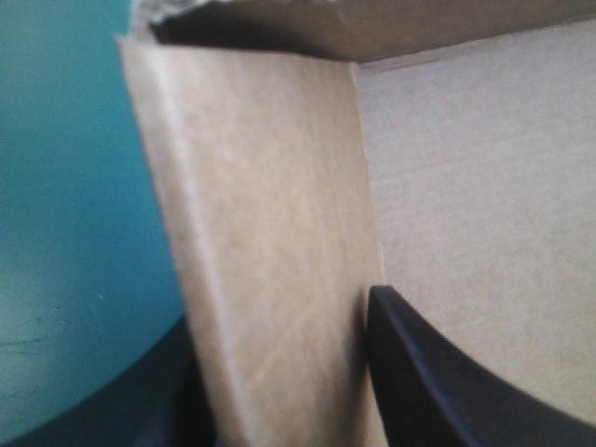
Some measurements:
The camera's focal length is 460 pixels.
Measure point (24, 101) to point (90, 168), straight line. Give it in inches. Round it.
=> 3 in
Find the real distance, not the image one, between point (148, 209) and point (71, 71).
A) 9 in
B) 5 in
=> B
Can you tell how far point (71, 71) is from the camera?
A) 7 in
B) 4 in
C) 13 in
=> C
Along the viewing direction, how far away is point (148, 209)?
A) 13 in
B) 45 in
C) 24 in
D) 7 in
=> A
Tell me the distance from the viewpoint to point (29, 36).
A) 8 in
B) 13 in
=> B
